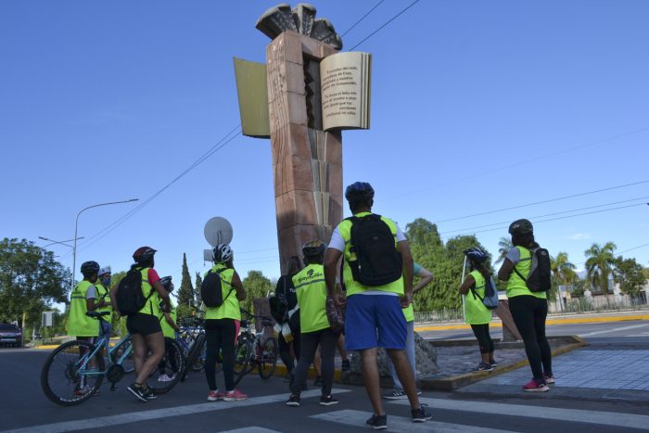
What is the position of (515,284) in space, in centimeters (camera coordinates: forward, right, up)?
(575, 202, -71)

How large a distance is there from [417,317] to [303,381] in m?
46.0

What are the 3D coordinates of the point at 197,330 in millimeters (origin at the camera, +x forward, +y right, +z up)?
(10422, -2436, -2180)

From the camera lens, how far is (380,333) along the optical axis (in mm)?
4281

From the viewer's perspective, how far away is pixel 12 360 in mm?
16562

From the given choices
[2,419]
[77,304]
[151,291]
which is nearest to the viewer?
[2,419]

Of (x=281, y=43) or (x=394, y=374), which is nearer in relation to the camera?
(x=394, y=374)

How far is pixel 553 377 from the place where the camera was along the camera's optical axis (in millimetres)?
5867

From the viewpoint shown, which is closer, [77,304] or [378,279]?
[378,279]

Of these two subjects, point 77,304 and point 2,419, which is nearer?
point 2,419

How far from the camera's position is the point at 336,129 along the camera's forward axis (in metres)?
12.9

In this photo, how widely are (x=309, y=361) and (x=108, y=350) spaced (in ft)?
8.31

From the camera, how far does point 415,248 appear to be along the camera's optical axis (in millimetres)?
63594

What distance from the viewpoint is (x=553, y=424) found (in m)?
3.99

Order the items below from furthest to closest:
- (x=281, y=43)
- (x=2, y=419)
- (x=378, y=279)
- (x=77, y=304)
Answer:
1. (x=281, y=43)
2. (x=77, y=304)
3. (x=2, y=419)
4. (x=378, y=279)

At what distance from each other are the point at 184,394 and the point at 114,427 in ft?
7.00

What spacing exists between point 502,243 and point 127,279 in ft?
230

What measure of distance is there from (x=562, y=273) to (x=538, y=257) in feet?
228

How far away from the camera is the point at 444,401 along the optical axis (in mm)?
5363

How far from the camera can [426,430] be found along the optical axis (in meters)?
3.97

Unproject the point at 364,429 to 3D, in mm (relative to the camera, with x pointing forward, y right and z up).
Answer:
(4125, 305, -1613)

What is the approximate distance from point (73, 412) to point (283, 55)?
29.6 feet

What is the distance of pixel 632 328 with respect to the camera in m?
15.8
